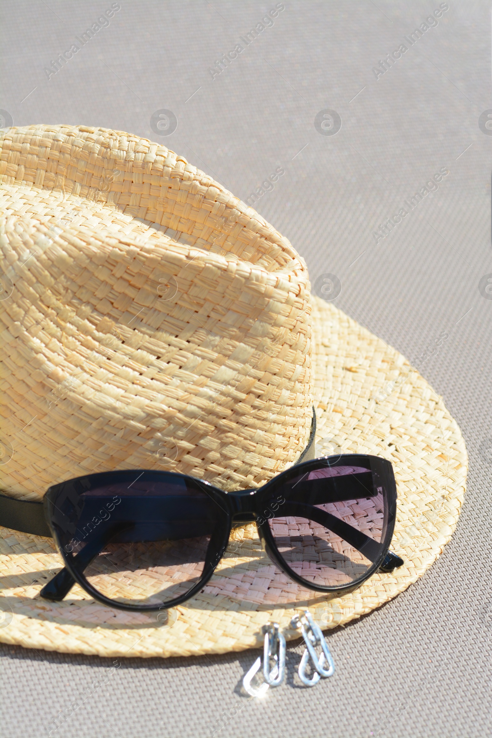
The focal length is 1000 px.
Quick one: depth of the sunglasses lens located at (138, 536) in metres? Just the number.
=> 0.387
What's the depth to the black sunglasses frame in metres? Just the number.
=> 0.385
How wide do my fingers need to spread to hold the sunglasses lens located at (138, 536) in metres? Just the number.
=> 0.059
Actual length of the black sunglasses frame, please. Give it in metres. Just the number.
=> 0.132
